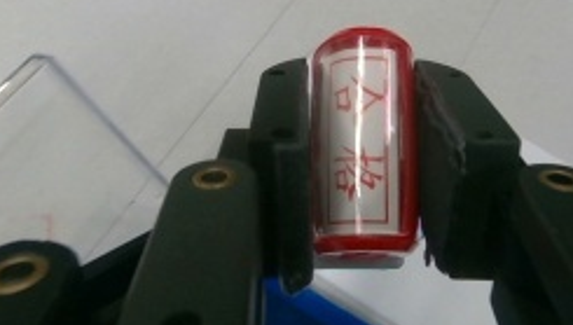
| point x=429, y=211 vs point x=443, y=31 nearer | Point x=429, y=211. |
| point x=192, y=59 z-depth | 248mm. |
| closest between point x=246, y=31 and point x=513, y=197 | Point x=513, y=197. |
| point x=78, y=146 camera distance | 228mm. |
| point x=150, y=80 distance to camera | 243mm. |
